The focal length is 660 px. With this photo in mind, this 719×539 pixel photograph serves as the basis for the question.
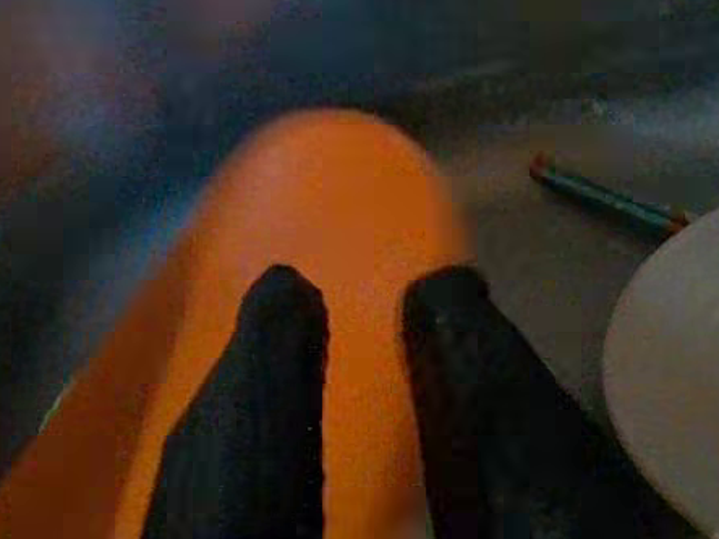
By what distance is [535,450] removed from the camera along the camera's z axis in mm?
62

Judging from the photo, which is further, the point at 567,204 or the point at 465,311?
the point at 567,204

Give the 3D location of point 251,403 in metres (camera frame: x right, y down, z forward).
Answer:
(-0.011, 0.014, 0.066)

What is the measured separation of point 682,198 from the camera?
304 mm

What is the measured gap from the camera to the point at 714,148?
0.305 metres

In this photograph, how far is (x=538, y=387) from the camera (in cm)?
7.0

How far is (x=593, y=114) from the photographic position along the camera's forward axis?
322 mm

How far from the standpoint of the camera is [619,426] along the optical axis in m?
0.229

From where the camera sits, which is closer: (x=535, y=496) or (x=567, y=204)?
(x=535, y=496)

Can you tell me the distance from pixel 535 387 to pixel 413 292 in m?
0.024

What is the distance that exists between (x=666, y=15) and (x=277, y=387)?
0.290m

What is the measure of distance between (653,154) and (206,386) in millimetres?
300

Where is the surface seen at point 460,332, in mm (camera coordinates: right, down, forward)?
(12, 8, 78)

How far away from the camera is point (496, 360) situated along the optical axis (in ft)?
0.241

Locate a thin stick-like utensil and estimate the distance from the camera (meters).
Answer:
(604,203), 0.318 meters

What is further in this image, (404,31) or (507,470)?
(404,31)

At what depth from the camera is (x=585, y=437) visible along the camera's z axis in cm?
6.4
